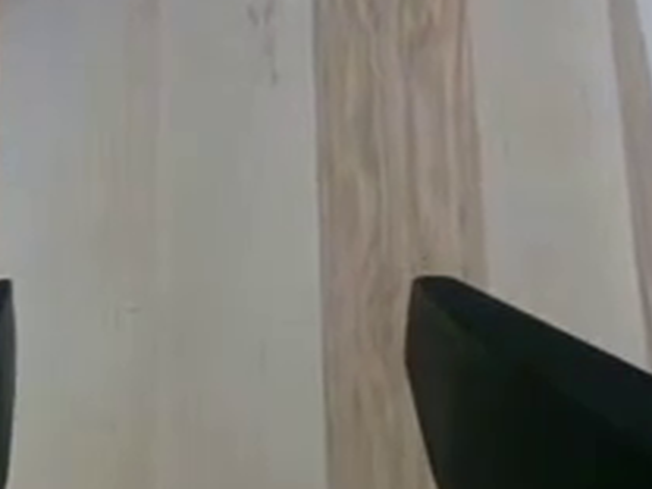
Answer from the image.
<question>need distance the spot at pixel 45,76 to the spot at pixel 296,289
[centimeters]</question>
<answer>8.7 cm</answer>
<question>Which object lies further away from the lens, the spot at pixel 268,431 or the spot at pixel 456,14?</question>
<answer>the spot at pixel 456,14</answer>
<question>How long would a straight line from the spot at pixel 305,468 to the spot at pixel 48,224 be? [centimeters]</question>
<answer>8.9 cm</answer>
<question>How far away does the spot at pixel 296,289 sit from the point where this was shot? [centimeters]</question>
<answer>27.1 cm</answer>
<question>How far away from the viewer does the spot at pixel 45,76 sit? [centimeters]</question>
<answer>26.0 cm</answer>
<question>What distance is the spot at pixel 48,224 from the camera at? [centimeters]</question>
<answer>25.3 cm</answer>
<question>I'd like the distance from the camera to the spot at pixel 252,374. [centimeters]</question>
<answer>26.3 cm</answer>
